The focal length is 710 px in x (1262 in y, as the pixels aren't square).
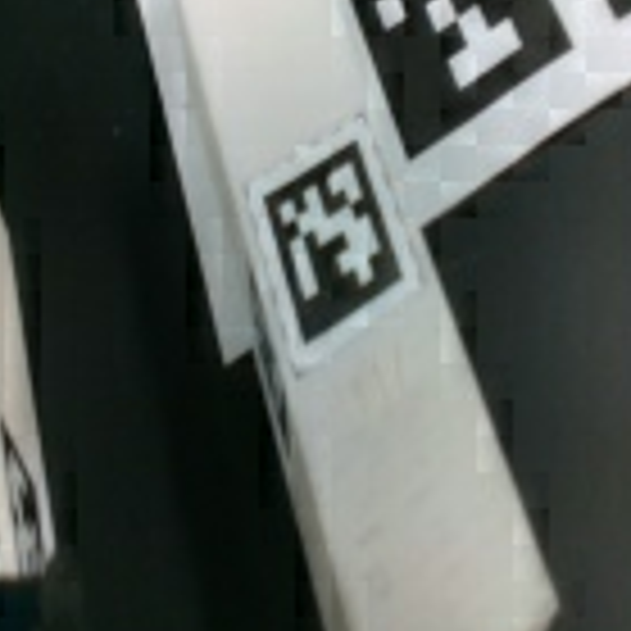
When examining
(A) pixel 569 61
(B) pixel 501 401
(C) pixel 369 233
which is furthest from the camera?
(A) pixel 569 61

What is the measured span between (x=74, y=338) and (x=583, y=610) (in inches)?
4.39

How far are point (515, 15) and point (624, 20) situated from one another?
2.8 centimetres

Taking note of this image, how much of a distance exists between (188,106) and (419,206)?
5.9 centimetres

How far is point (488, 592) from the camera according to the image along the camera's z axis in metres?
0.112

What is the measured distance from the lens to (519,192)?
0.557ft

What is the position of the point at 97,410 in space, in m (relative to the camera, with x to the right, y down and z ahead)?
(-0.047, 0.011, 0.156)

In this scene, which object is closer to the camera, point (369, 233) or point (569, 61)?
point (369, 233)

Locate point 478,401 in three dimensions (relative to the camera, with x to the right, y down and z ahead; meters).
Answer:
(0.028, 0.008, 0.122)

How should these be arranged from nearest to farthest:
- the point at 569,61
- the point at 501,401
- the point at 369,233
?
the point at 369,233 → the point at 501,401 → the point at 569,61

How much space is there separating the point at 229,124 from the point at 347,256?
0.095 feet

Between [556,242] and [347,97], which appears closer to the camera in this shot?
[347,97]

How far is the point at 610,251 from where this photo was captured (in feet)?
0.539

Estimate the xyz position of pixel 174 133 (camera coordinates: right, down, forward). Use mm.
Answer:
(-35, -25, 177)

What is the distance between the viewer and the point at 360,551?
11.4 cm

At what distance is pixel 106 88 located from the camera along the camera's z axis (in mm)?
182

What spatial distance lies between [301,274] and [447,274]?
0.155ft

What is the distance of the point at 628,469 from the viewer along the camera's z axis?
0.149 m

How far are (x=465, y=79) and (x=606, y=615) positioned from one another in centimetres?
7.9

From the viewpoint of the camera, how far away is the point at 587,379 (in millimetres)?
155

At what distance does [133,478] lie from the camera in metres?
0.151

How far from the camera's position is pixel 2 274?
0.500ft
